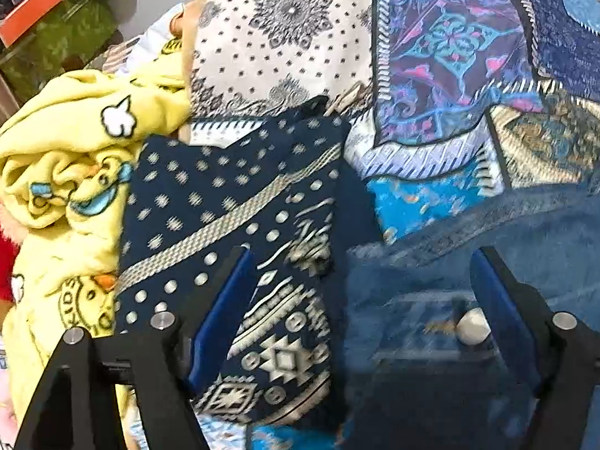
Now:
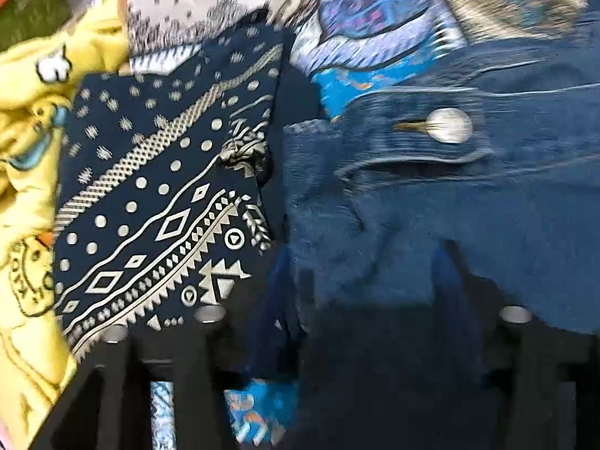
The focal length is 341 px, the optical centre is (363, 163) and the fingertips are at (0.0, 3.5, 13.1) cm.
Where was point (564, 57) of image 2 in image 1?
[584, 205]
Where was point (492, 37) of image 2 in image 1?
[525, 178]
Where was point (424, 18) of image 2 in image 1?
[470, 137]
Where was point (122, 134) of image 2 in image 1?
[191, 208]
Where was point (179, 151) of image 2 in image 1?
[246, 236]
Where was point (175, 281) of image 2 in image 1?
[238, 348]
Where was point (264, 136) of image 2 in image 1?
[327, 238]
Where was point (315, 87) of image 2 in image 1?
[370, 195]
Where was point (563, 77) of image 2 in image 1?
[580, 226]
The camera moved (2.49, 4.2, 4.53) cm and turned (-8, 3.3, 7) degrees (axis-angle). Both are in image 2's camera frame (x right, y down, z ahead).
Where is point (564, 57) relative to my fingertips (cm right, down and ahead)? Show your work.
Match in image 1: (584, 205)
Lens distortion: too large to triangulate
Depth ~ 16.2 cm
Right of the camera ~ 11.4 cm
Down from the camera ~ -6.0 cm
From the fingertips = (right, down, depth) - fingertips = (11.4, -6.0, 16.2) - (0.0, 3.5, 13.1) = (11.4, -9.5, 3.1) cm
Between the fingers? no
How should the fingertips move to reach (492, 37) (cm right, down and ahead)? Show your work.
Match in image 1: (525, 178)
Lens distortion: too large to triangulate
Depth ~ 19.0 cm
Right of the camera ~ 7.9 cm
Down from the camera ~ -7.8 cm
From the fingertips = (right, down, depth) - fingertips = (7.9, -7.8, 19.0) - (0.0, 3.5, 13.1) = (7.9, -11.3, 5.9) cm
Between the fingers? no
